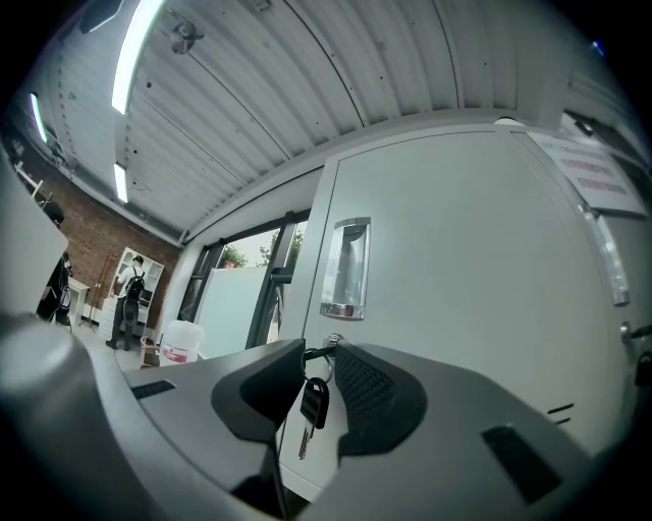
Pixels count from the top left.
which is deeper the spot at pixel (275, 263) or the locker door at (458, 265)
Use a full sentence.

In terms of distance to the camera, between the spot at pixel (275, 263) and the locker door at (458, 265) the larger belongs to the spot at pixel (275, 263).

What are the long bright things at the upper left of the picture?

Ceiling lights

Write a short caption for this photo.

A gripper holds a set of keys at a pale cabinet door while a person stands in the background of the room.

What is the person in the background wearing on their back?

The person has a dark backpack on their back.

